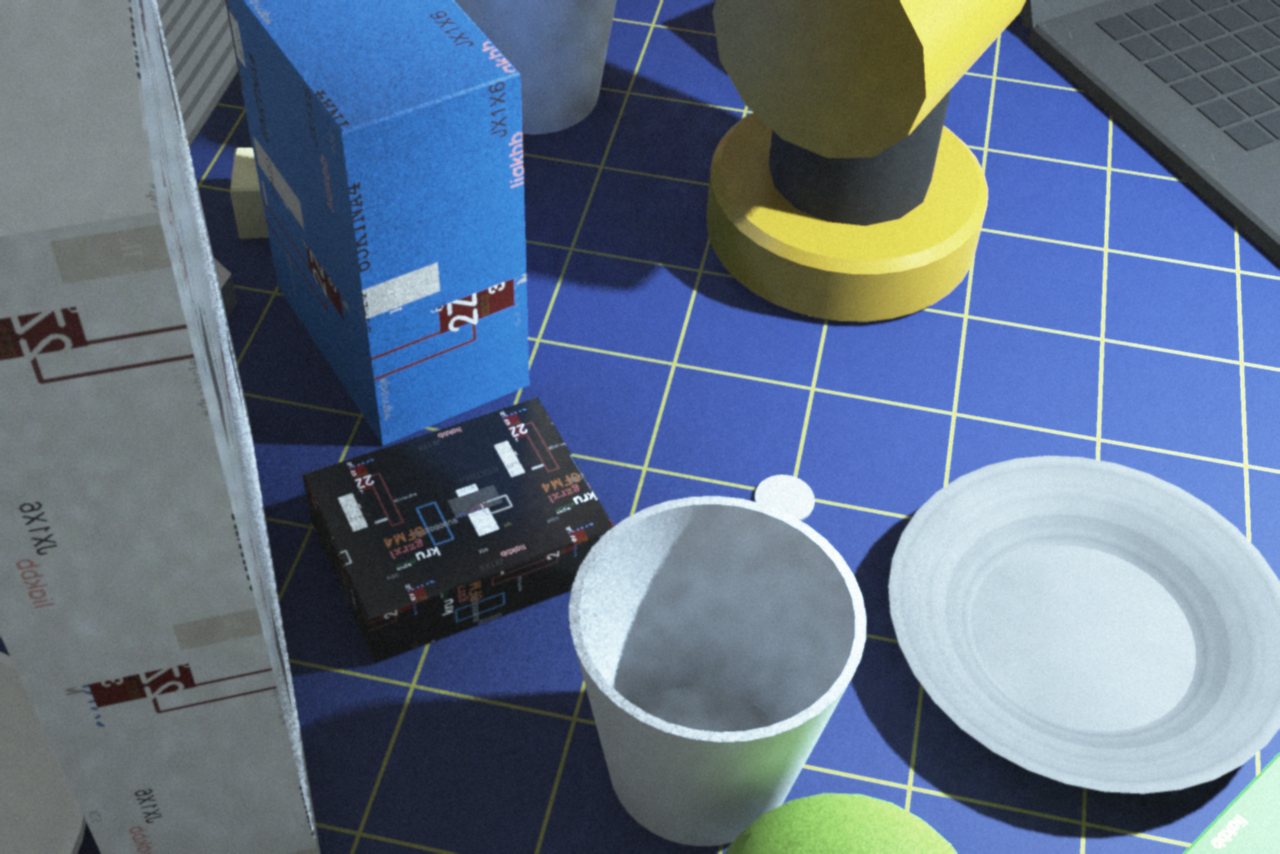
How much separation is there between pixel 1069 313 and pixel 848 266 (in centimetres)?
10.5

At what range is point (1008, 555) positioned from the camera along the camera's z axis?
60.4 centimetres

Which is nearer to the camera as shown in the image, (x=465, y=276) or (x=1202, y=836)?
(x=1202, y=836)

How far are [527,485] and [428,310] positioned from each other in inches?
2.91

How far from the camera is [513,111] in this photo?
55.3 cm

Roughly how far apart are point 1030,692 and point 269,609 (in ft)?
0.854

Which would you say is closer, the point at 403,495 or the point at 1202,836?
the point at 1202,836

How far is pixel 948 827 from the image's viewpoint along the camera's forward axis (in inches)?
21.04

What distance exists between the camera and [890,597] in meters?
0.572

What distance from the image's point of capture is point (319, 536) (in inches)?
23.62

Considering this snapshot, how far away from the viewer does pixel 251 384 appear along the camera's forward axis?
2.147ft

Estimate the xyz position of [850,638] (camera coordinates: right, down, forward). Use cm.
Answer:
(6.2, 6.2, 48.3)

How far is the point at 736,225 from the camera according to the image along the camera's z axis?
0.680 m

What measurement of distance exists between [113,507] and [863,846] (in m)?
0.219

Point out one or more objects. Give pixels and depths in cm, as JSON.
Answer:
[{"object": "box", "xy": [455, 526], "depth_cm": 57.5}, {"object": "plate", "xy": [1091, 623], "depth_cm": 58.5}]

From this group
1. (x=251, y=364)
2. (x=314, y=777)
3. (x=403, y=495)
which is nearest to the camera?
(x=314, y=777)

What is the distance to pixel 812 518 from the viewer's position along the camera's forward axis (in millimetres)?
618

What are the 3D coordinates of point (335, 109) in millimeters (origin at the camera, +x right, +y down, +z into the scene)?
(-98, -102, 528)
